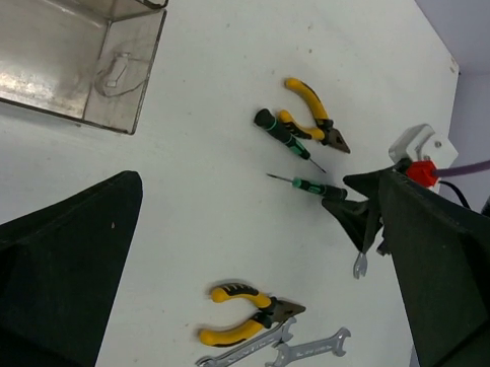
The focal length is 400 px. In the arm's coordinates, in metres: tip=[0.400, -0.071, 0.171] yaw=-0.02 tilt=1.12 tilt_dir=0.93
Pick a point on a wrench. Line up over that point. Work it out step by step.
Wrench: pixel (288, 353)
Going straight down, the gripper lands at: (68, 150)
Gap right in the image ≈ 0.239 m
Gap up in the image ≈ -0.260 m
Image right, in the arm's axes = (cos(yaw), sin(yaw)) = (cos(-0.02), sin(-0.02)) = (1.000, -0.020)
Image up, in the arm's axes = (-sin(yaw), cos(yaw)) = (0.020, 1.000)
Move = gap right * image right + gap up * image up = 0.239 * (1.000, -0.020) + (-0.260) * (0.020, 1.000) = (0.234, -0.265) m
Target = tip + move = (0.400, -0.071) + (0.234, -0.265) = (0.634, -0.336) m
Distance to move = sqrt(0.234^2 + (-0.265)^2) = 0.354 m
Lined up before the move (within 0.02 m)? 0.354 >= 0.02, so no
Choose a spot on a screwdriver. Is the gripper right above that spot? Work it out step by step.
Screwdriver: pixel (264, 119)
Going straight down, the gripper lands at: (68, 150)
Gap right in the image ≈ 0.181 m
Gap up in the image ≈ 0.017 m
Image right, in the arm's axes = (cos(yaw), sin(yaw)) = (cos(-0.02), sin(-0.02)) = (1.000, -0.020)
Image up, in the arm's axes = (-sin(yaw), cos(yaw)) = (0.020, 1.000)
Move = gap right * image right + gap up * image up = 0.181 * (1.000, -0.020) + 0.017 * (0.020, 1.000) = (0.181, 0.013) m
Target = tip + move = (0.400, -0.071) + (0.181, 0.013) = (0.581, -0.058) m
Distance to move = sqrt(0.181^2 + 0.013^2) = 0.181 m
Lined up (within 0.02 m)? 0.181 >= 0.02, so no
